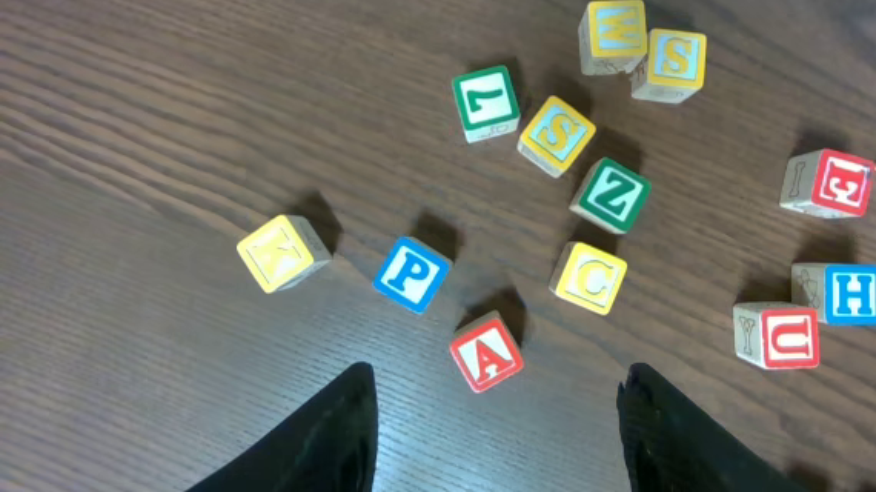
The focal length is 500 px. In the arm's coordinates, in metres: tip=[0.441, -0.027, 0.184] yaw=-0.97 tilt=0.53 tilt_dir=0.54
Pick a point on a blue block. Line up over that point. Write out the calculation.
Blue block: at (415, 269)
Where the gripper would land: (480, 300)
Gap right in the image ≈ -0.034 m
Gap up in the image ≈ 0.018 m
Image right, in the arm's axes = (cos(yaw), sin(yaw)) = (cos(-0.97), sin(-0.97)) = (0.565, -0.825)
Image up, in the arm's axes = (-sin(yaw), cos(yaw)) = (0.825, 0.565)
Move = gap right · image right + gap up · image up = -0.034 · (0.565, -0.825) + 0.018 · (0.825, 0.565) = (-0.004, 0.038) m
New position = tip + move = (0.441, -0.027) + (-0.004, 0.038) = (0.437, 0.011) m
Length of the move = √((-0.004)² + 0.038²) = 0.038 m
Lined up already (within 0.02 m)? 0.038 ≥ 0.02, so no
